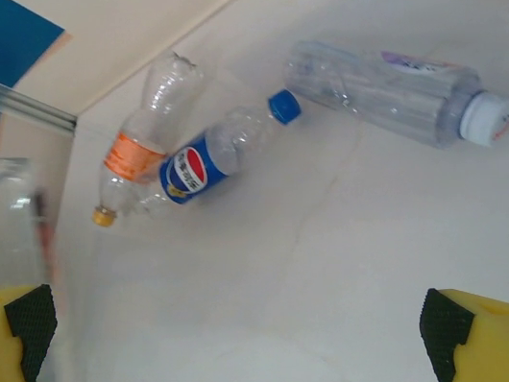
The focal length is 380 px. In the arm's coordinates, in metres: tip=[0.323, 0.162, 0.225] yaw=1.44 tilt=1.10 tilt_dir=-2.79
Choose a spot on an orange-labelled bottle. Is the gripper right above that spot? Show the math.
Orange-labelled bottle: pixel (133, 158)
Where the gripper would land: (466, 333)
Gap right in the picture ~ -0.322 m
Gap up in the picture ~ 0.214 m
Picture right, in the arm's axes = (cos(yaw), sin(yaw)) = (cos(1.44), sin(1.44)) = (0.130, 0.991)
Picture up, in the arm's axes = (-sin(yaw), cos(yaw)) = (-0.991, 0.130)
Move = gap right * picture right + gap up * picture up = -0.322 * (0.130, 0.991) + 0.214 * (-0.991, 0.130) = (-0.254, -0.291) m
New position = tip + move = (0.323, 0.162) + (-0.254, -0.291) = (0.069, -0.129) m
Length of the move = sqrt((-0.254)**2 + (-0.291)**2) = 0.386 m
Lined up (within 0.02 m)? 0.386 >= 0.02, so no
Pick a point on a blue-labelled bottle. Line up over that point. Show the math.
Blue-labelled bottle: pixel (214, 154)
Where the gripper would land: (466, 333)
Gap right in the picture ~ -0.177 m
Gap up in the picture ~ 0.170 m
Picture right, in the arm's axes = (cos(yaw), sin(yaw)) = (cos(1.44), sin(1.44)) = (0.130, 0.991)
Picture up, in the arm's axes = (-sin(yaw), cos(yaw)) = (-0.991, 0.130)
Move = gap right * picture right + gap up * picture up = -0.177 * (0.130, 0.991) + 0.170 * (-0.991, 0.130) = (-0.191, -0.153) m
New position = tip + move = (0.323, 0.162) + (-0.191, -0.153) = (0.132, 0.009) m
Length of the move = sqrt((-0.191)**2 + (-0.153)**2) = 0.245 m
Lined up already (within 0.02 m)? 0.245 >= 0.02, so no
